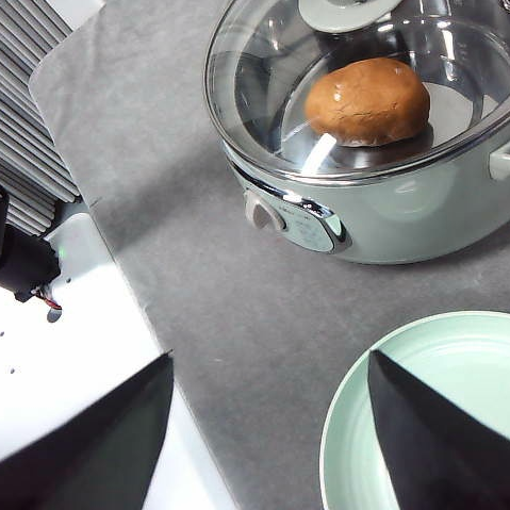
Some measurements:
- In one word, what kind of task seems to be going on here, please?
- Cooking
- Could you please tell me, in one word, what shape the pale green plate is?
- Round
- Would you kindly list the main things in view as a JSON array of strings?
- ["pot", "glass lid", "brown bread-like item", "plate", "grey surface", "black gripper fingers"]
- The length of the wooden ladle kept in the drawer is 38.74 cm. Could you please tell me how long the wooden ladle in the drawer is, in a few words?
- 38.74 cm
- I need the width of the item at 366,100. In centimeters, please.
- 6.0 cm
- The item at 366,100, length end to end, in centimeters?
- 9.1 cm
